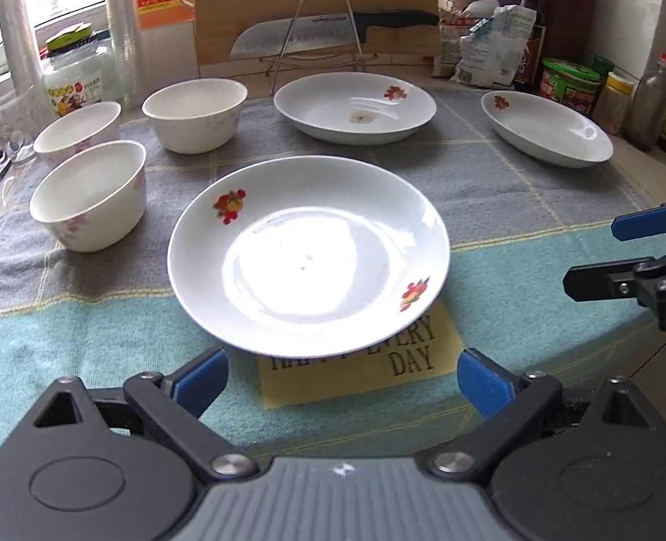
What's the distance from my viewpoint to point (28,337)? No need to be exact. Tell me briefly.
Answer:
The depth of point (28,337) is 205 millimeters.
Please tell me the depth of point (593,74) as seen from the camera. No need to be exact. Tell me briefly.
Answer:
Looking through the camera, point (593,74) is about 435 millimeters away.
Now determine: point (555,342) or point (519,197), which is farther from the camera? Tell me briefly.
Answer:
Ranking point (555,342) and point (519,197) by depth, the farther comes out as point (519,197).
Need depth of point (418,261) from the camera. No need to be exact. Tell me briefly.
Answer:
Point (418,261) is at a depth of 241 millimeters.
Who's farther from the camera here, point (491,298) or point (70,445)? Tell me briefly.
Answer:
In this photo, of point (491,298) and point (70,445), the more distant one is point (491,298).
